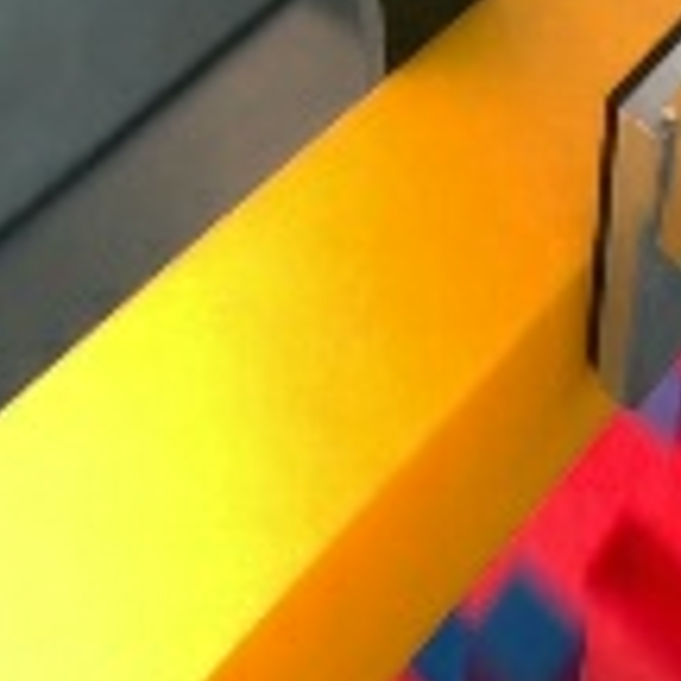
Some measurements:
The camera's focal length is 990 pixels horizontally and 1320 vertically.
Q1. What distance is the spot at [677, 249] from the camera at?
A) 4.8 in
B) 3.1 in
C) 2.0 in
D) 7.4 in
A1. A

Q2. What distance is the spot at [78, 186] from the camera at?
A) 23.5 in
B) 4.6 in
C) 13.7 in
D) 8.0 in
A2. A

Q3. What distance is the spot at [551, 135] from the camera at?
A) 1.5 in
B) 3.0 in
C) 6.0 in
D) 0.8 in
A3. C

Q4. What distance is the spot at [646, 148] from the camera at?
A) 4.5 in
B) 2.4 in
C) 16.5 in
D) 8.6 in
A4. A

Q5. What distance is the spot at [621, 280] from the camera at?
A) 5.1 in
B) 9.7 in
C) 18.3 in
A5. A

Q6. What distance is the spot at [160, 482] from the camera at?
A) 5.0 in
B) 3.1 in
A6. A

